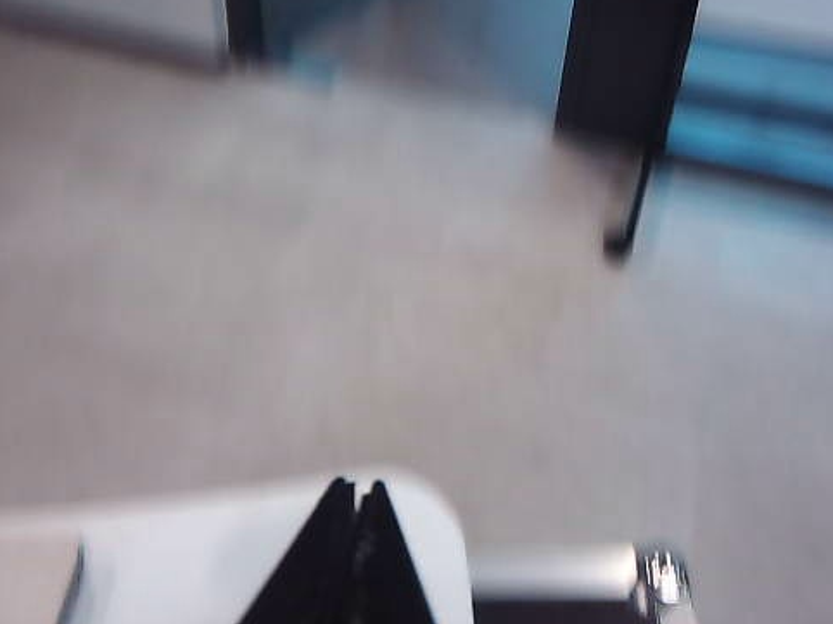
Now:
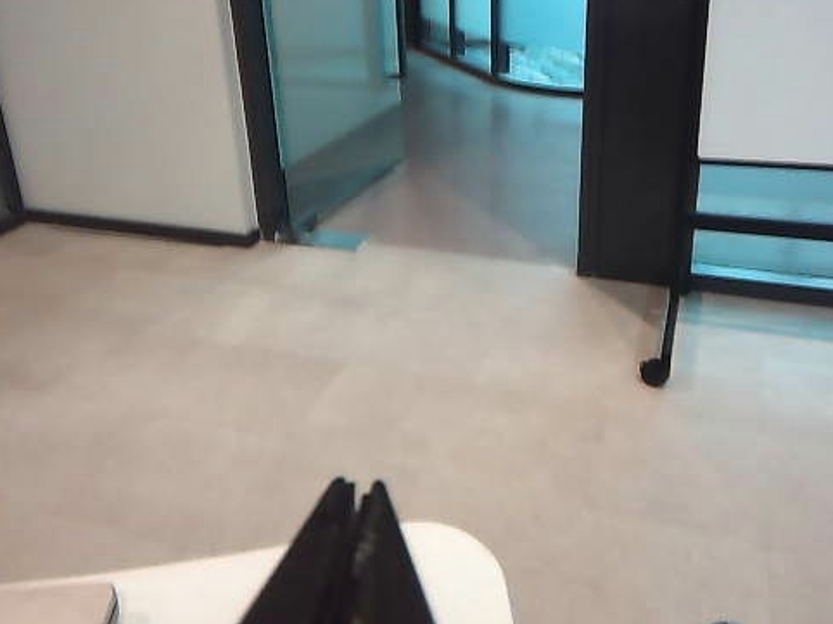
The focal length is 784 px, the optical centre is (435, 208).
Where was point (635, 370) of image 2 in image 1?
[598, 243]
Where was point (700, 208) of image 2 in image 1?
[686, 74]
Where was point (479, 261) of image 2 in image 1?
[456, 111]
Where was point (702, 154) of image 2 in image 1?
[698, 22]
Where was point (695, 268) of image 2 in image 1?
[670, 140]
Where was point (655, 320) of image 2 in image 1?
[624, 190]
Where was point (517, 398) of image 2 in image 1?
[481, 258]
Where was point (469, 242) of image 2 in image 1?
[447, 89]
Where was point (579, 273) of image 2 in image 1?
[556, 127]
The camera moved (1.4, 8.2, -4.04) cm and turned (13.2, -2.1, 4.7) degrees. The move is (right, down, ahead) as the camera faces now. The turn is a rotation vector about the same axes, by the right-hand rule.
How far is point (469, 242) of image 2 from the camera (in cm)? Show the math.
Same point in image 1: (447, 89)
Lens distortion: small
Without the rotation = (447, 89) rotated by (-13.2, 2.1, -4.7) degrees = (473, 269)
Disparity in y = 269 - 242 = 27 px
Pixels from centre = 269 - 208 = 61 px
Depth = (focal length * move down - pixels from centre * move ahead) / disparity = (784 * 8.2 - 61 * (-4.04)) / 27 = (6428.8 - (-246.44)) / 27 = 6675.24 / 27 = 247.2 cm
